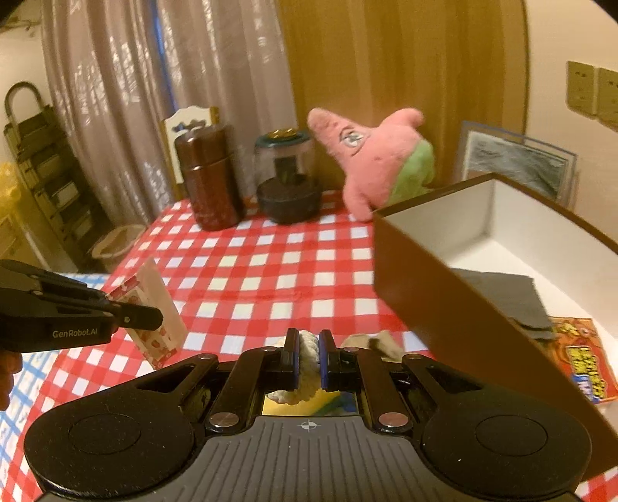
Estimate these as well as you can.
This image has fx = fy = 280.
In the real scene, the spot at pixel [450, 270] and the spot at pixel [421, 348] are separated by 4.6 in, point to point.
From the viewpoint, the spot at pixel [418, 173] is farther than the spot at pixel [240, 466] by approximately 15.6 in.
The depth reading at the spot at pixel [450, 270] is 8.3 in.
